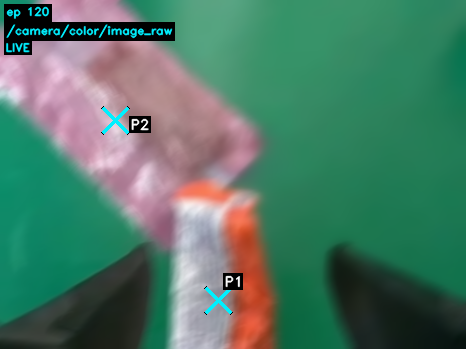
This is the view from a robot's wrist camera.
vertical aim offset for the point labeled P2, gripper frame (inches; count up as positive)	1.4
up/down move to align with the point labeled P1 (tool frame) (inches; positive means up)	-0.8
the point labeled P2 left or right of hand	left
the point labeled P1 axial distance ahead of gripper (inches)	0.3
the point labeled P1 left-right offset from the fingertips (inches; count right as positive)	-0.3
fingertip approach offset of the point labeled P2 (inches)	2.0
